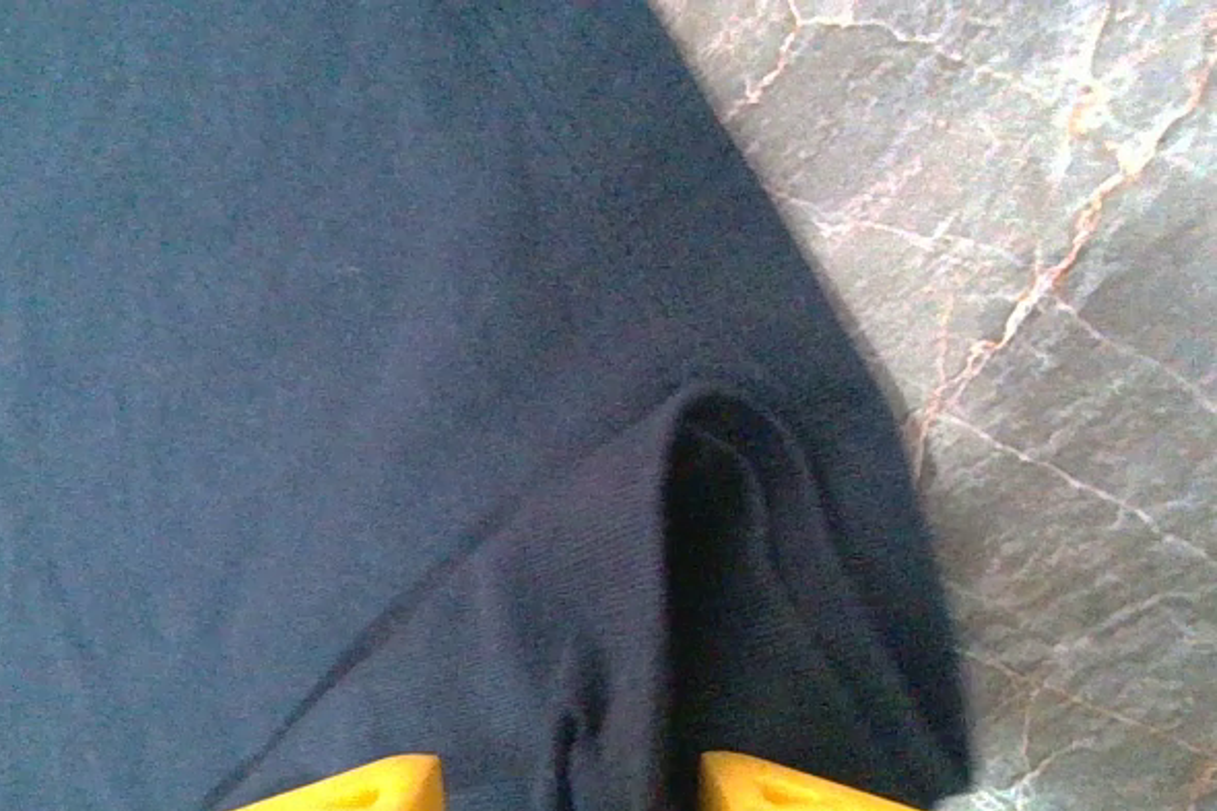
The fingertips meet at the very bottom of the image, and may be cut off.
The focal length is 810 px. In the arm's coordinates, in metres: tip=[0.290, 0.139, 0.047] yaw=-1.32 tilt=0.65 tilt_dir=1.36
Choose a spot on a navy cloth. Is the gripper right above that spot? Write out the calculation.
Navy cloth: pixel (384, 391)
Spot straight below the gripper: (616, 753)
Error right in the picture: about -0.060 m
Error up in the picture: about 0.042 m
Picture right, in the arm's axes = (cos(yaw), sin(yaw)) = (cos(-1.32), sin(-1.32)) = (0.248, -0.969)
Picture up, in the arm's axes = (-sin(yaw), cos(yaw)) = (0.969, 0.248)
Move = error right * picture right + error up * picture up = -0.060 * (0.248, -0.969) + 0.042 * (0.969, 0.248) = (0.026, 0.069) m
New position = tip + move = (0.290, 0.139) + (0.026, 0.069) = (0.316, 0.208) m
Distance to move = sqrt(0.026^2 + 0.069^2) = 0.074 m
Lined up (within 0.02 m)? 0.074 >= 0.02, so no
